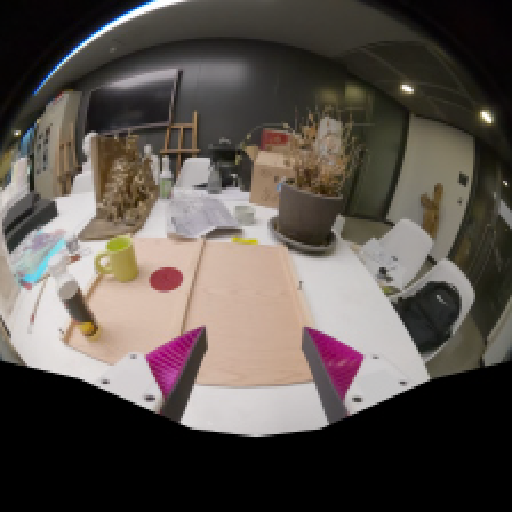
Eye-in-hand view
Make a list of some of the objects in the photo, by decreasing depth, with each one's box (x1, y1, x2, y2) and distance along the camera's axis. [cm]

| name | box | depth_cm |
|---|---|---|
| wooden easel | [160, 112, 201, 178] | 216.3 |
| white chair | [176, 158, 210, 187] | 170.3 |
| newspaper | [361, 238, 405, 290] | 115.2 |
| white chair | [379, 219, 434, 286] | 114.3 |
| cardboard box | [249, 151, 295, 208] | 89.3 |
| newspaper | [165, 197, 242, 238] | 77.2 |
| bronze figure sculpture | [80, 135, 158, 240] | 66.2 |
| red round coaster | [149, 267, 183, 293] | 46.6 |
| wooden board | [183, 242, 313, 386] | 46.4 |
| yellow-green mug | [94, 235, 139, 281] | 44.0 |
| wooden board | [62, 238, 203, 363] | 35.5 |

